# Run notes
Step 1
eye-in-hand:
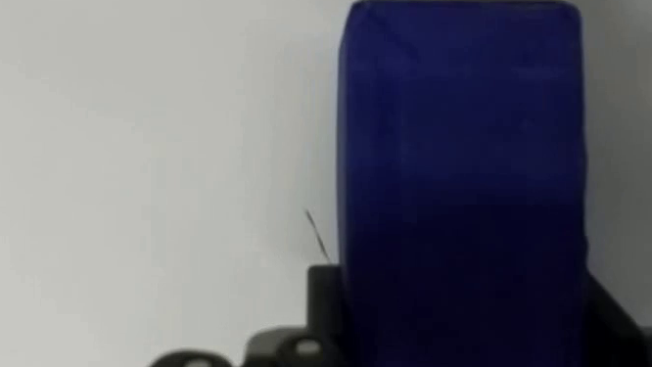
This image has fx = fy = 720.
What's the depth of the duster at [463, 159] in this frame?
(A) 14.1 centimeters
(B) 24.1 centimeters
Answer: (A)
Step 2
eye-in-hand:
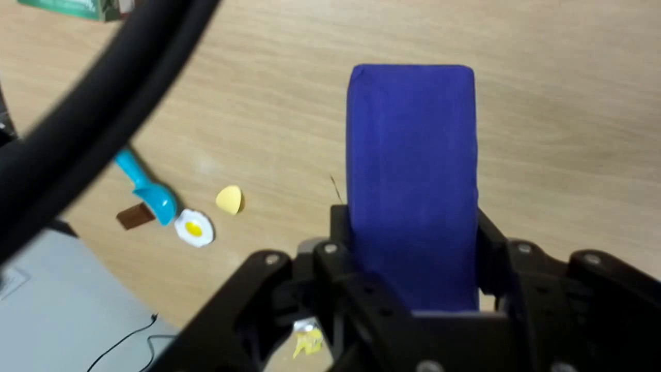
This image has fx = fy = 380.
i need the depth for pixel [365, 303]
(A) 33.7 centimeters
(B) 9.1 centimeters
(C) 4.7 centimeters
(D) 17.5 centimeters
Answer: (B)
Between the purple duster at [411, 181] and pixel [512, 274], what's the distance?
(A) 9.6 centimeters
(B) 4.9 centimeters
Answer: (B)
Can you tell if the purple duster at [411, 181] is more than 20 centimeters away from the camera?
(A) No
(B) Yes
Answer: (A)
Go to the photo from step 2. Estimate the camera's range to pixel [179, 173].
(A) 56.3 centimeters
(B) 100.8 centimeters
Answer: (A)
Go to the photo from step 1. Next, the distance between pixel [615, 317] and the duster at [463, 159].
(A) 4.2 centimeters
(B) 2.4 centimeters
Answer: (A)
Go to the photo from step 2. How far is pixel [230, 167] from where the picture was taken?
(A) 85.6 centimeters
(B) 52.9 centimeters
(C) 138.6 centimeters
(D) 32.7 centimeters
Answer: (B)
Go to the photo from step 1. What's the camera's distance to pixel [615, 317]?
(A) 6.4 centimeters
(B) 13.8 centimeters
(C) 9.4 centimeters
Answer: (B)
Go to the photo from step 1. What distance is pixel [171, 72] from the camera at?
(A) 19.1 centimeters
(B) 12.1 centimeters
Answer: (A)
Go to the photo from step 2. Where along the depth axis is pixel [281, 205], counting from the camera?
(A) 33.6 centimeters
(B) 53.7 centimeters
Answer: (B)
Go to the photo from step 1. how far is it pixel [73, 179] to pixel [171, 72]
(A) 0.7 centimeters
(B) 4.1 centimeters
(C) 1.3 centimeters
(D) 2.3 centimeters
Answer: (B)
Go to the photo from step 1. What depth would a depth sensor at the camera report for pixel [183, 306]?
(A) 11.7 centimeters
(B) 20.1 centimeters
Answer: (B)
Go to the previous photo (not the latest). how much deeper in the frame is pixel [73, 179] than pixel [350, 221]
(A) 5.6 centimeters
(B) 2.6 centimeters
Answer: (A)
